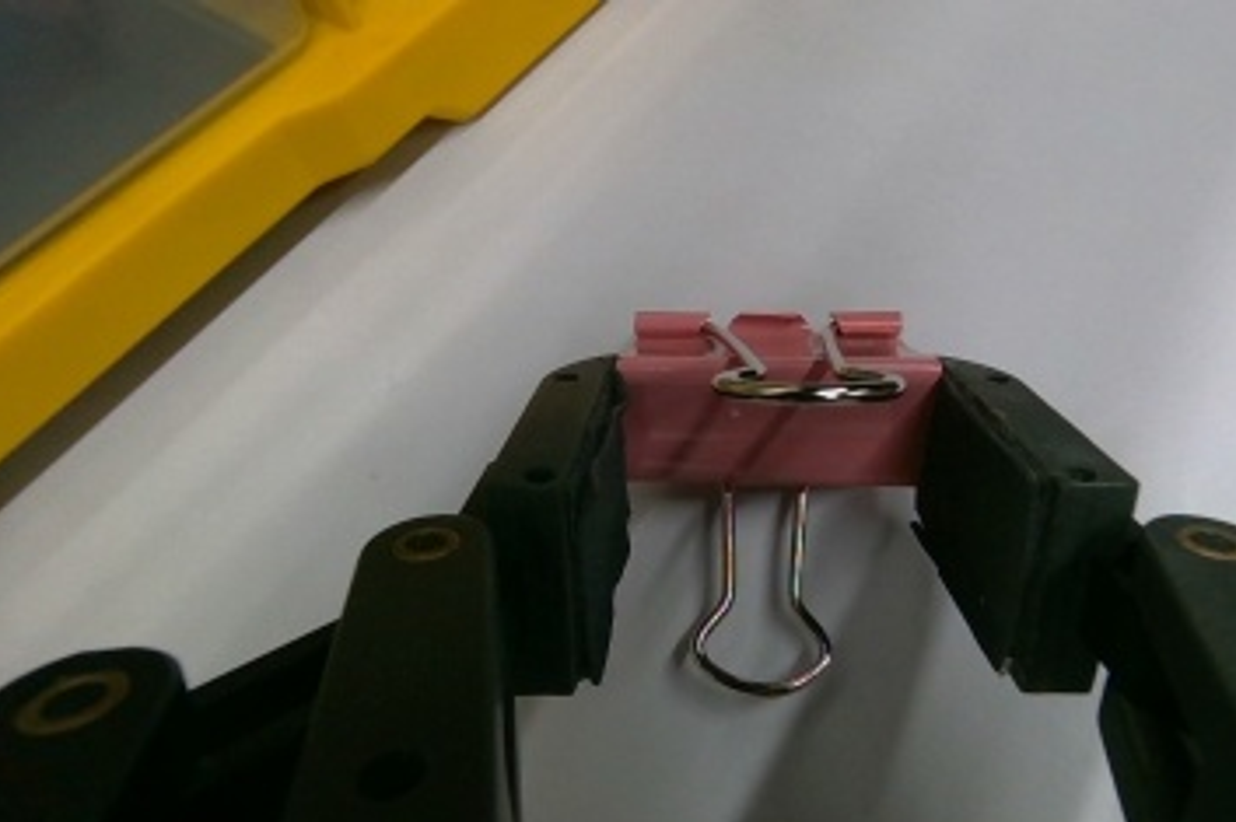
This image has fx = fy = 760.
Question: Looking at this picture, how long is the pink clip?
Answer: about 37mm

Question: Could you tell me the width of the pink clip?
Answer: about 23mm

